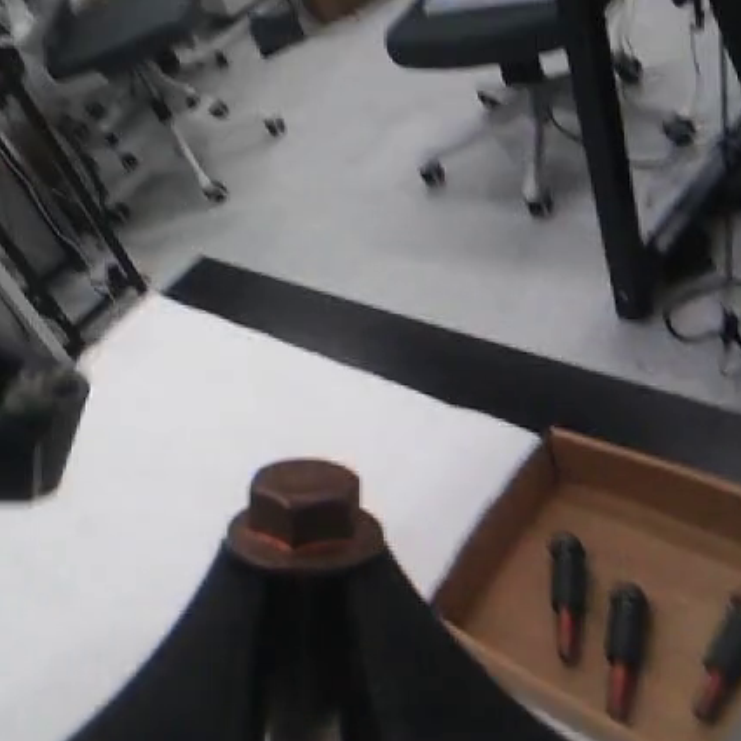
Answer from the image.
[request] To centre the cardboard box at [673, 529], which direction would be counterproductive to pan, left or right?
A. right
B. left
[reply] B
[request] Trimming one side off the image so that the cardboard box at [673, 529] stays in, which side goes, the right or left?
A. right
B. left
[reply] B
